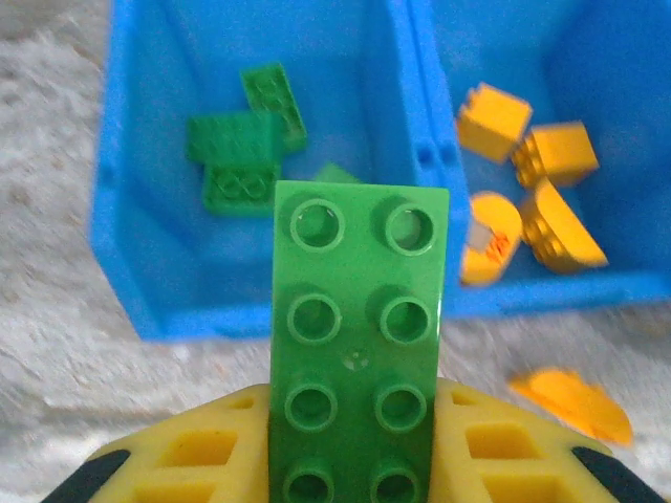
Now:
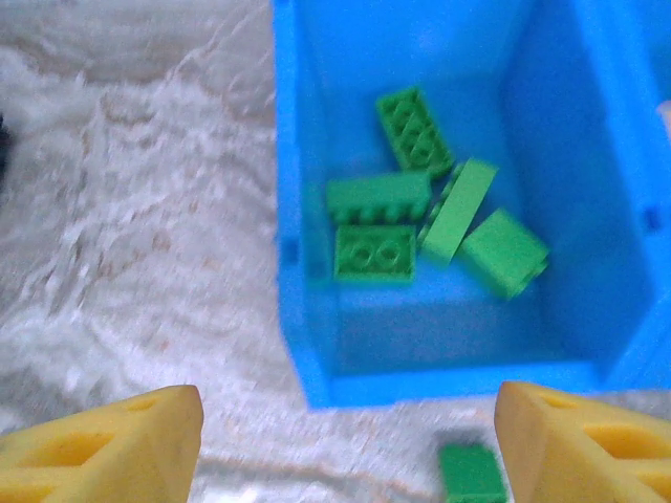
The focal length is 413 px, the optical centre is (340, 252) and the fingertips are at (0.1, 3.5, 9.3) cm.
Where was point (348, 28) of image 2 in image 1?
out of view
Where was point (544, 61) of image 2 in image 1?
[375, 37]
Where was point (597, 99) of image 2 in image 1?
[395, 56]
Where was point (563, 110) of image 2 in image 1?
[383, 74]
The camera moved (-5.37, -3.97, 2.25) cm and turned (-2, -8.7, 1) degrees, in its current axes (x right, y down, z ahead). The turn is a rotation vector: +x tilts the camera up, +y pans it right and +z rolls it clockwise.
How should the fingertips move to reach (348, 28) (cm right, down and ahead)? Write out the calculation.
Same point in image 1: out of view, so can't triangulate
Depth by eye ~ 27.0 cm
Right of the camera ~ 0.5 cm
Down from the camera ~ -14.8 cm
From the fingertips = (right, down, depth) - fingertips = (0.5, -14.8, 27.0) - (0.1, 3.5, 9.3) = (0.4, -18.3, 17.7) cm
Is that point where the fingertips would close? no
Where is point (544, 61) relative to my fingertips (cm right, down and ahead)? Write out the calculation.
Same point in image 1: (375, 37)
Lens distortion: small
With the camera's turn undone = (375, 37) rotated by (2, 8.7, -1) degrees = (437, 12)
Shift in x = 437 - 544 = -107 px
Pixels from centre = 437 - 340 = 97 px
Depth = (focal length * move right - pixels from centre * move ahead) / shift = (413 * (-5.37) - 97 * 2.25) / (-107) = (-2217.81 - 218.25) / (-107) = -2436.06 / (-107) = 22.8 cm
Right of the camera ~ 11.4 cm
Down from the camera ~ -10.7 cm
From the fingertips = (right, down, depth) - fingertips = (11.4, -10.7, 22.8) - (0.1, 3.5, 9.3) = (11.3, -14.2, 13.5) cm
Is that point where the fingertips would close? no
